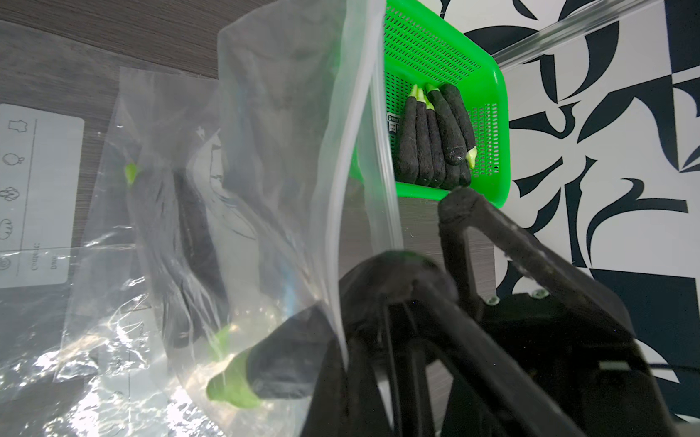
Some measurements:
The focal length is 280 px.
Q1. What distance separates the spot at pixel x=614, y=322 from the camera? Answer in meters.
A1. 0.102 m

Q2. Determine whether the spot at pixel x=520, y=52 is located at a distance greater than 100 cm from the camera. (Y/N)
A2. N

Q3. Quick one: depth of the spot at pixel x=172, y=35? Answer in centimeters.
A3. 28.5 cm

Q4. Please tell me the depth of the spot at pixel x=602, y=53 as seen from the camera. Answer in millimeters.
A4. 558 mm

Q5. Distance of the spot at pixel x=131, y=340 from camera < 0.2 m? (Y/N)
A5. N

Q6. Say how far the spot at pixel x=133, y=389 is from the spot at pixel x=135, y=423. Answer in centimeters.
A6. 2.9 cm

